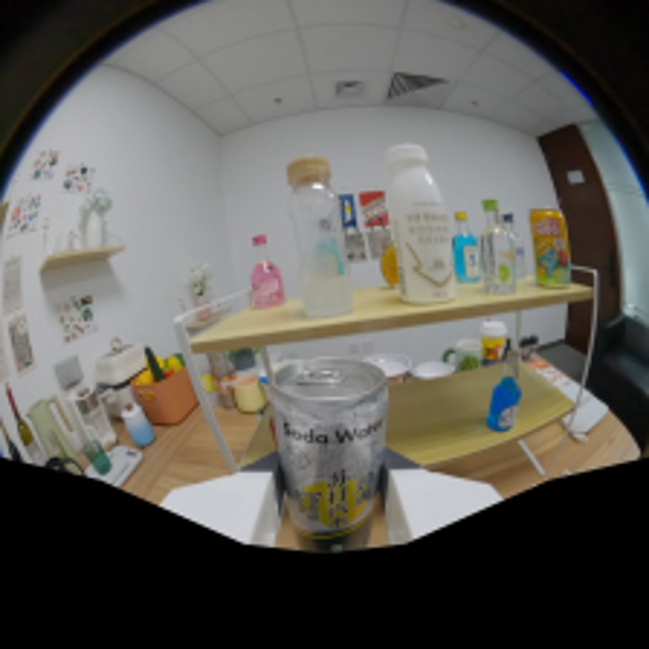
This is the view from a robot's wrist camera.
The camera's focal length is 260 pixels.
Q1. Okay, the shelf located at (436, 308) versus the orange pot located at (166, 392): which one's closer to the camera?
A1. The shelf.

Q2. What is the true 3D distance from the spot at (441, 392) to the can located at (331, 450)? Round it.
A2. 33 cm.

Q3. Depth-wise, the spot at (157, 241) or the can located at (331, 450): which comes first?
A3. The can located at (331, 450).

Q4. What's the camera's distance to the spot at (433, 352)? Round it.
A4. 213 cm.

Q5. Which one is deeper in the image, the spot at (259, 212) or the spot at (441, 392)?
A5. The spot at (259, 212).

Q6. Need depth of the spot at (285, 204) from the camera. Round it.
A6. 188 cm.

